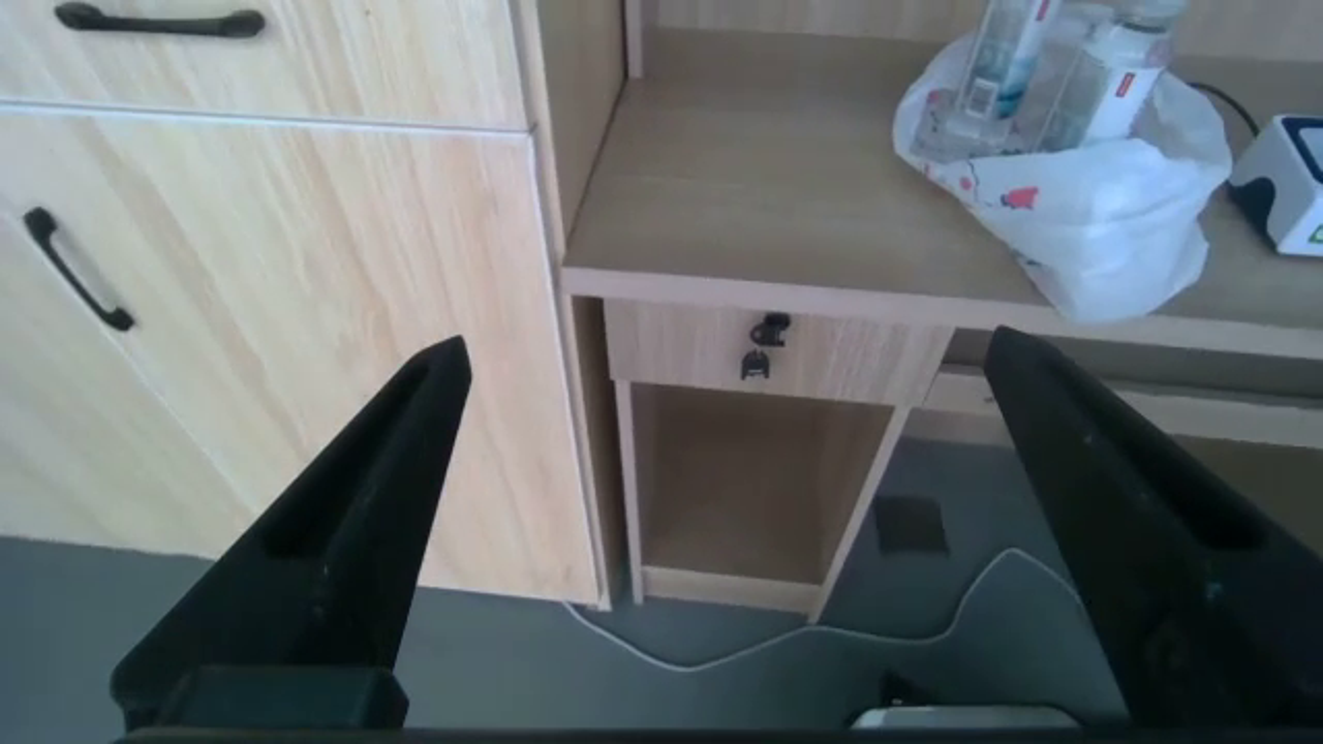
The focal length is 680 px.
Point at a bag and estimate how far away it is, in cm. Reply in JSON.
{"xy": [1090, 207], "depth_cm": 43.3}
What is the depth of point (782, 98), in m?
0.653
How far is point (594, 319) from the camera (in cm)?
59.4
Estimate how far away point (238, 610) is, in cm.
7.5
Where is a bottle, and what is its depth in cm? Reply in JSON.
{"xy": [1123, 58], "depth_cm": 42.8}
